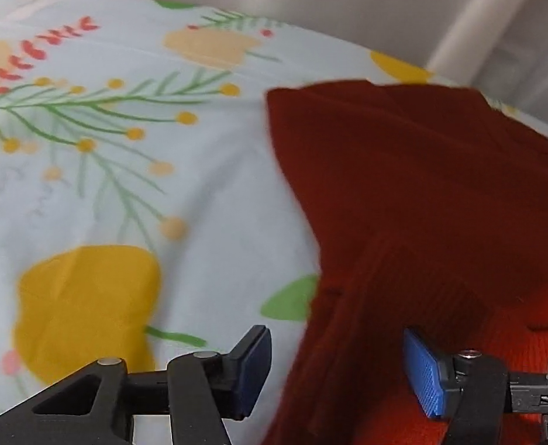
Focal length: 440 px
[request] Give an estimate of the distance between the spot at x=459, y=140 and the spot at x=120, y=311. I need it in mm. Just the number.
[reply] 250
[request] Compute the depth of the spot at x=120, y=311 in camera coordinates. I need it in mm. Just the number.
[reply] 171
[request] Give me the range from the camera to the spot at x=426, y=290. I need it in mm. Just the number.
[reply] 197
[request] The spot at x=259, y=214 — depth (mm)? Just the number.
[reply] 220
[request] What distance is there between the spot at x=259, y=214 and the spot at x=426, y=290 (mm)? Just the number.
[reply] 90
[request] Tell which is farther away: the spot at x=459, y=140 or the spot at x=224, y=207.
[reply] spot at x=459, y=140
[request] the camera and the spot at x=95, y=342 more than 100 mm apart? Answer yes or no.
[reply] yes
